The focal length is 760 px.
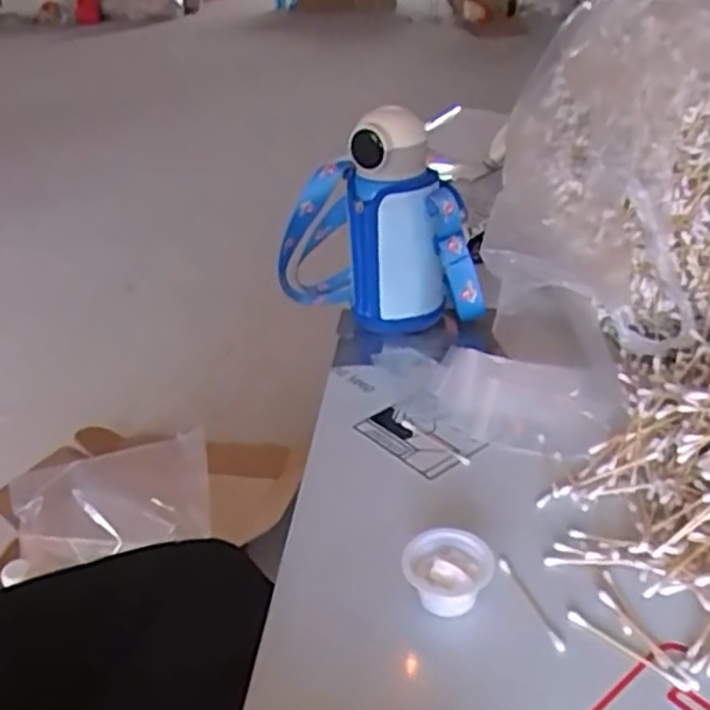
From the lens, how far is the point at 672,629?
0.44 metres

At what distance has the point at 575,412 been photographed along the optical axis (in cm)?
60.7

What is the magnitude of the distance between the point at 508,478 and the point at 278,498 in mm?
770

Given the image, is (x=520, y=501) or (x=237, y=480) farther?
(x=237, y=480)

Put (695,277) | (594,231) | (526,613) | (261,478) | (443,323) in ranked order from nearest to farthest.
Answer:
(526,613), (695,277), (594,231), (443,323), (261,478)

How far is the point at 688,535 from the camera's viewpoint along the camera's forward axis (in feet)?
1.54

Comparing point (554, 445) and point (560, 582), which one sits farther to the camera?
point (554, 445)

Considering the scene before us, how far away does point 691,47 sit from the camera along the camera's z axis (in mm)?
659

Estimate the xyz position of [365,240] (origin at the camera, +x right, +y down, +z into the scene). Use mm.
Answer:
(11, -110, 731)

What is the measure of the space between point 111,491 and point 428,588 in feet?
2.42

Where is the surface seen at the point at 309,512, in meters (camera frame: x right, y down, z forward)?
(-0.032, 0.113, 0.551)

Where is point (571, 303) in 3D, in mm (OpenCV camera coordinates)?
(193, -46, 678)

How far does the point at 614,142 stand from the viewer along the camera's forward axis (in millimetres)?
638

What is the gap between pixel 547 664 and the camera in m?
0.43

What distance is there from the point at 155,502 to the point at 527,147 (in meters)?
0.68

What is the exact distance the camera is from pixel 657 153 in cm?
61.9

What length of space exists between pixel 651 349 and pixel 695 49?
279mm

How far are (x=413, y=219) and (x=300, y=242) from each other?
165mm

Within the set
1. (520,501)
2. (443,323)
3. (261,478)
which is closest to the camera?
(520,501)

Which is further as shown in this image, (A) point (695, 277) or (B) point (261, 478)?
(B) point (261, 478)

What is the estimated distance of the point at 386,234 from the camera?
71.7cm

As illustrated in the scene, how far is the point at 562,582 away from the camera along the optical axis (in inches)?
18.68

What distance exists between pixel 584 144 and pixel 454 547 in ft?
1.38
